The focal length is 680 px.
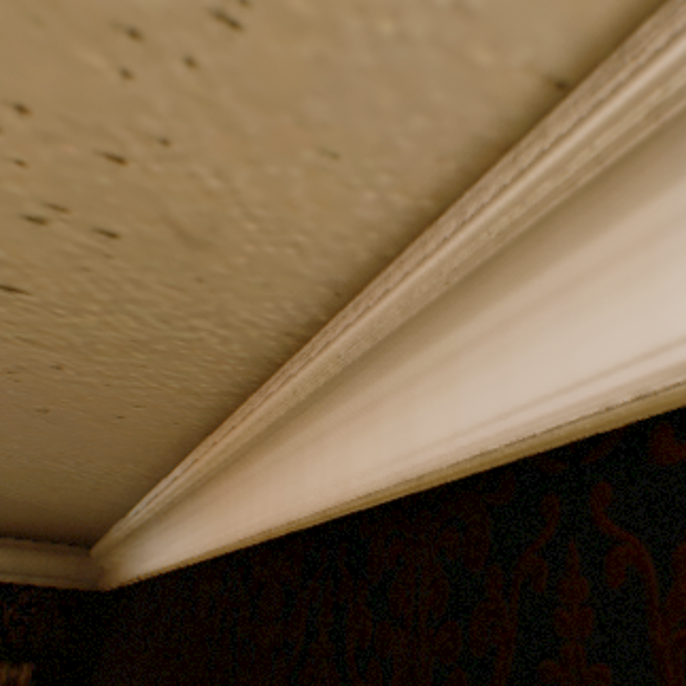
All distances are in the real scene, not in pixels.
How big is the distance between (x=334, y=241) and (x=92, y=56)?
0.27m

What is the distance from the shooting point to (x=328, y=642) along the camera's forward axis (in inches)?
37.1

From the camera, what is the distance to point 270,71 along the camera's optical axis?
54cm

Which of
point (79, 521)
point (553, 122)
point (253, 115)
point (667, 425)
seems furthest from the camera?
point (79, 521)

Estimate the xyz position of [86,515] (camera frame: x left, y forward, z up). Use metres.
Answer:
(0.96, 2.67, -0.67)

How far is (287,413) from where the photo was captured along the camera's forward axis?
1090 millimetres

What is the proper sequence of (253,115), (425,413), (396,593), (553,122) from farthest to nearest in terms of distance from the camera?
(396,593), (425,413), (253,115), (553,122)

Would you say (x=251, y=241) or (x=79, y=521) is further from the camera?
(x=79, y=521)

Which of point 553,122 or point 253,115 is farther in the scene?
point 253,115

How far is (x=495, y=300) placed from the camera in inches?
24.7

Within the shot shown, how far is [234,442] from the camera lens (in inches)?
52.2

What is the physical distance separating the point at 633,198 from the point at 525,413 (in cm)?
20

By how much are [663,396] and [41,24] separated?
515 millimetres

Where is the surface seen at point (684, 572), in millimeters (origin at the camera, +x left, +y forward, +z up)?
(-237, 431, -159)

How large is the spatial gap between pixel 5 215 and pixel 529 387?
1.88ft

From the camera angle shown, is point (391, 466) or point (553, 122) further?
point (391, 466)

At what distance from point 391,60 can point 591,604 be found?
1.44 feet

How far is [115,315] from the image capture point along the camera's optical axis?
3.19 ft

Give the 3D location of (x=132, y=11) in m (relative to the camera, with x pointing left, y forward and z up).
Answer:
(0.14, 0.51, 0.22)

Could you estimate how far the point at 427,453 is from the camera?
2.41 ft

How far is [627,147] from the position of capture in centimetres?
47

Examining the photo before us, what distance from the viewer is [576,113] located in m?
0.49

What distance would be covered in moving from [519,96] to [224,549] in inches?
49.9
